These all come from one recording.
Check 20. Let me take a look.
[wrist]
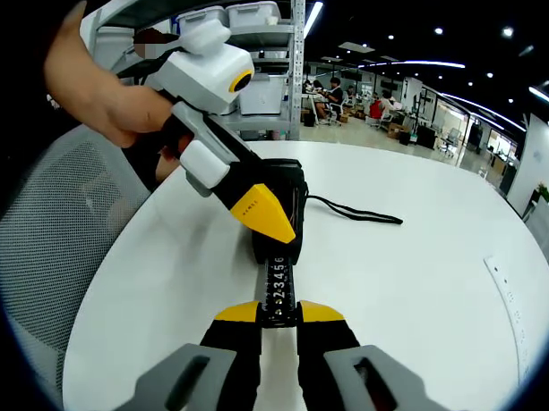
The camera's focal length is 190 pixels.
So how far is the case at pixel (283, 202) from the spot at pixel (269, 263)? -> about 5.7 centimetres
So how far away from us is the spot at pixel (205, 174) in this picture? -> about 14.1 centimetres
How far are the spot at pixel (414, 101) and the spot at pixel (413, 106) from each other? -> about 17.0 centimetres
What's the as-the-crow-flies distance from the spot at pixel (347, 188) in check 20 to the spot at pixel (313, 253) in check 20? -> about 16.0 centimetres
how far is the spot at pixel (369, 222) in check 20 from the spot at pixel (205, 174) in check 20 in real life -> about 21.3 centimetres
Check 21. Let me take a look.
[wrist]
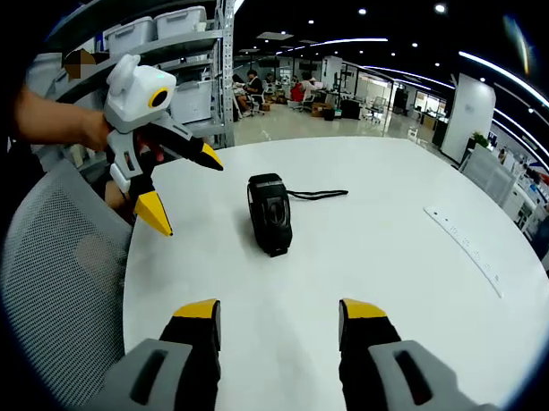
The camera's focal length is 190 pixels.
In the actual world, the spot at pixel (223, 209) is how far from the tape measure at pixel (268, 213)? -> about 12.9 centimetres
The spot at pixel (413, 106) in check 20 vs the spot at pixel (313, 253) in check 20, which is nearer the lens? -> the spot at pixel (313, 253) in check 20
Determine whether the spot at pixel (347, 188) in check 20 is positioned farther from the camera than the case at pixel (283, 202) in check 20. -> yes
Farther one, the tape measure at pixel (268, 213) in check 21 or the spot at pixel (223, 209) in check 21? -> the spot at pixel (223, 209) in check 21
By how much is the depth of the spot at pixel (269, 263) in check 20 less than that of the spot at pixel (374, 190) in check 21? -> 22.7 centimetres
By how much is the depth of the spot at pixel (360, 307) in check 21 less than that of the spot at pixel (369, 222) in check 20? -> 15.0 centimetres
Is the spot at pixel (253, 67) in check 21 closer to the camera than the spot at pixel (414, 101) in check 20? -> no
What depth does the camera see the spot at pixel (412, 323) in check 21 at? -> about 15.2 centimetres
